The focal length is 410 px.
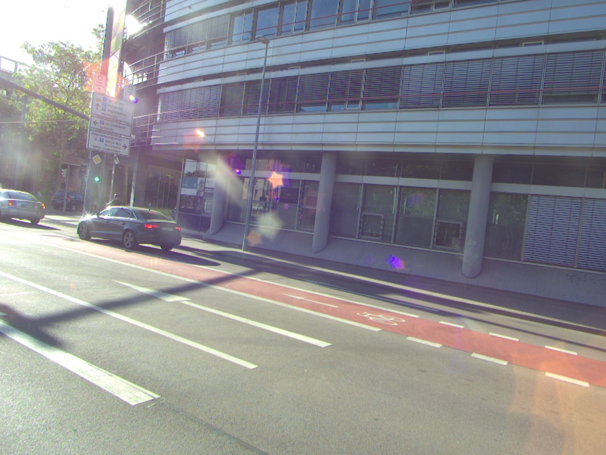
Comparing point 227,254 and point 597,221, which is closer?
point 597,221

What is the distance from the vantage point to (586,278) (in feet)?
40.5

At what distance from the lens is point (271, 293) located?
935cm

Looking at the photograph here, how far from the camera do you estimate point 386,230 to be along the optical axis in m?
16.1

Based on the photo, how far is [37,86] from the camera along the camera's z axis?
38184 millimetres

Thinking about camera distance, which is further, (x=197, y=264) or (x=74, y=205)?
(x=74, y=205)

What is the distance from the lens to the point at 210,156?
22.4 metres

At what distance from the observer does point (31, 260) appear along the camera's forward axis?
31.3 ft

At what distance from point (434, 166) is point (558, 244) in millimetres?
4811

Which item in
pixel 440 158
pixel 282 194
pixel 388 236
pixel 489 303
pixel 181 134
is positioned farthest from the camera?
pixel 282 194

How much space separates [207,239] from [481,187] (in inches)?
495

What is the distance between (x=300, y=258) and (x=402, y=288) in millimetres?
5666

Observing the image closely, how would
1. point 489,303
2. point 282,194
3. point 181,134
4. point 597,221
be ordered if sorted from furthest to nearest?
point 282,194, point 181,134, point 597,221, point 489,303

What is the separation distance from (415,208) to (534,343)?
28.1ft

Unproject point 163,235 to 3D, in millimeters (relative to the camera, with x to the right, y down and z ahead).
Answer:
(-4658, 245, 13988)

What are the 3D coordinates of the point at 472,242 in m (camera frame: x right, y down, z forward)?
(5.65, 0.48, 13.60)

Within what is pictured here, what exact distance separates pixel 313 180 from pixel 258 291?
9.22 meters

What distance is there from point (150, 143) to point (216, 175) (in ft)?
19.1

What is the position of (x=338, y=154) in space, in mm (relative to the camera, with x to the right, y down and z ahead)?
(1444, -2830, 16568)

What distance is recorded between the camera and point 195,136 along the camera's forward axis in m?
20.7

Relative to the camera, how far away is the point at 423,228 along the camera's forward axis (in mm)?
15319

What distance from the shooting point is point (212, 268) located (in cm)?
1239

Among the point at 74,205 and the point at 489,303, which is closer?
the point at 489,303
